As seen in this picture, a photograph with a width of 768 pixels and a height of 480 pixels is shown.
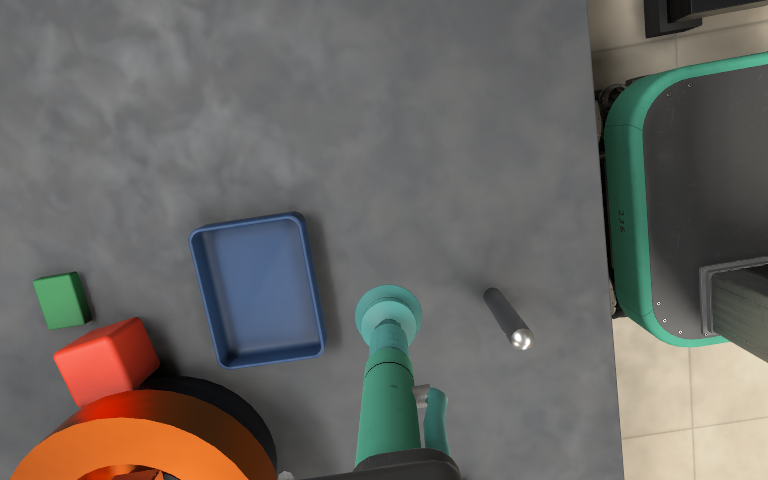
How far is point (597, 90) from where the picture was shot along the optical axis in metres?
1.009

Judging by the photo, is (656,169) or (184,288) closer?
(184,288)

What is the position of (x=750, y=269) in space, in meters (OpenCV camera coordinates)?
(0.681, 0.055, 0.870)

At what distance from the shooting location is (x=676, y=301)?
91.4cm

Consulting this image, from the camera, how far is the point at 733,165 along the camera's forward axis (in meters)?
0.860

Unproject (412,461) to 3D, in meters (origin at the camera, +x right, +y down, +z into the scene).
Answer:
(0.007, 0.051, 0.109)

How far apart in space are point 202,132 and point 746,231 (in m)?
0.978

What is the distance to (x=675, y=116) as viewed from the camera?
843 millimetres

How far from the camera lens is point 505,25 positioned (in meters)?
0.357

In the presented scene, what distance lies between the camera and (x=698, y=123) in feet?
2.773

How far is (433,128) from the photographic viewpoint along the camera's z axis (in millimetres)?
373

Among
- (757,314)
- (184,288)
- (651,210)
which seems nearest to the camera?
(184,288)

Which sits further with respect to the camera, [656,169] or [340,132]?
[656,169]

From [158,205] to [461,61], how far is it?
27.0 centimetres

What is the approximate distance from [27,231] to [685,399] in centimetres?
145.6

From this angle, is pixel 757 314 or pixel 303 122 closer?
pixel 303 122

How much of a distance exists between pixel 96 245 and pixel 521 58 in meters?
0.378

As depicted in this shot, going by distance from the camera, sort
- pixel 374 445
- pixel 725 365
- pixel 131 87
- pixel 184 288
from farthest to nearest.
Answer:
pixel 725 365, pixel 184 288, pixel 131 87, pixel 374 445

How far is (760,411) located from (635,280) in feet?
2.344

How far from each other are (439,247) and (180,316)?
0.759ft

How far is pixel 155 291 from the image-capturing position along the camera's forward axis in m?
0.401

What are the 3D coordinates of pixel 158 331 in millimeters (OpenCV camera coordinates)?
(-197, 80, 409)

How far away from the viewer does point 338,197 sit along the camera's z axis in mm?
384
